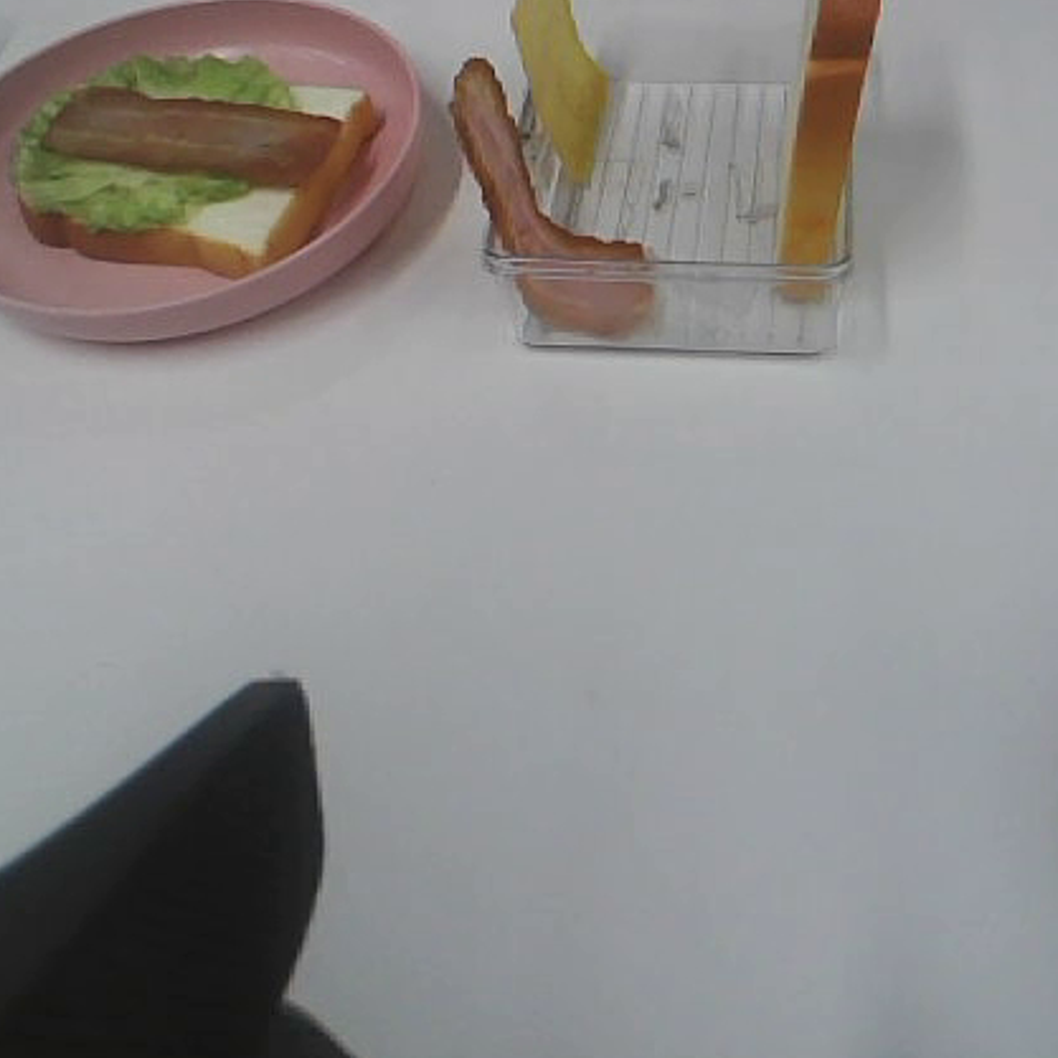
| depth at the plate | 509 millimeters. |
| depth at the sandwich at <209, 163> | 516 millimeters. |
| width across the sandwich at <209, 163> | 134 millimeters. |
